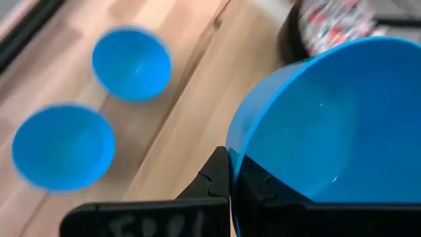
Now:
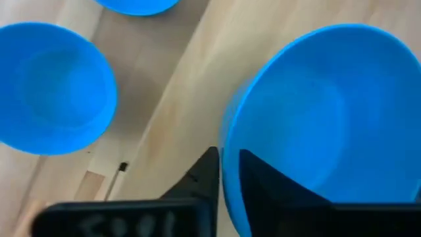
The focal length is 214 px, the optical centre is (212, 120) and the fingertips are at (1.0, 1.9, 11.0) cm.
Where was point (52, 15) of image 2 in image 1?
[72, 99]
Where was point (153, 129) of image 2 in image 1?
[146, 164]
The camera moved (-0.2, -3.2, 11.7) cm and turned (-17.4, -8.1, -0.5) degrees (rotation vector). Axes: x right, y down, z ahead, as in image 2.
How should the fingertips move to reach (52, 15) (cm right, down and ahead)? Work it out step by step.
Match in image 1: (72, 99)
Lens distortion: small
Corrected for the turn = (72, 99) rotated by (17.4, 8.1, 0.5) degrees = (104, 33)
Disparity in x = 104 - 52 = 52 px
Pixels from centre = 104 - 212 = -108 px
Depth = (focal length * move right - pixels from centre * move ahead) / disparity = (214 * (-0.2) - (-108) * 11.7) / 52 = (-42.8 - (-1263.6)) / 52 = 1220.8 / 52 = 23.5 cm
Right of the camera: about -17.9 cm
Down from the camera: about -11.7 cm
From the fingertips = (right, down, depth) - fingertips = (-17.9, -11.7, 23.5) - (1.0, 1.9, 11.0) = (-18.9, -13.6, 12.5) cm
If I closed now, would that point be between the fingertips? no
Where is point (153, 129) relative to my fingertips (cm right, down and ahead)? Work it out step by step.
Match in image 1: (146, 164)
Lens distortion: small
Corrected for the turn = (146, 164) rotated by (17.4, 8.1, 0.5) degrees = (179, 97)
Disparity in y = 97 - 129 = -32 px
Pixels from centre = 97 - 120 = -23 px
Depth = (focal length * move down - pixels from centre * move ahead) / disparity = (214 * (-3.2) - (-23) * 11.7) / (-32) = (-684.8 - (-269.1)) / (-32) = -415.7 / (-32) = 13.0 cm
Right of the camera = (x - centre x) * depth / focal length = (153 - 212) * 13.0 / 214 = -3.6 cm
Down from the camera = (y - centre y) * depth / focal length = (129 - 120) * 13.0 / 214 = 0.5 cm
From the fingertips = (right, down, depth) - fingertips = (-3.6, 0.5, 13.0) - (1.0, 1.9, 11.0) = (-4.6, -1.4, 2.0) cm
If I closed now, would that point be between the fingertips? no
